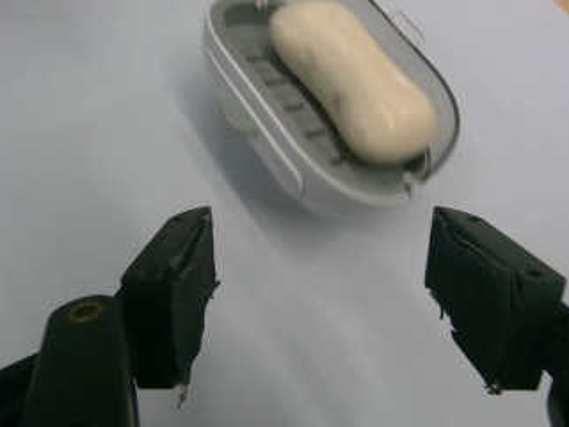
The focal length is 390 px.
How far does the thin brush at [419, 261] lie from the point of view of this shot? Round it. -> can't see any thin brush
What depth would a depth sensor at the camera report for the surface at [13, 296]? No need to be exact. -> roughly 182 mm
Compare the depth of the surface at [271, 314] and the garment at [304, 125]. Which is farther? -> garment not visible
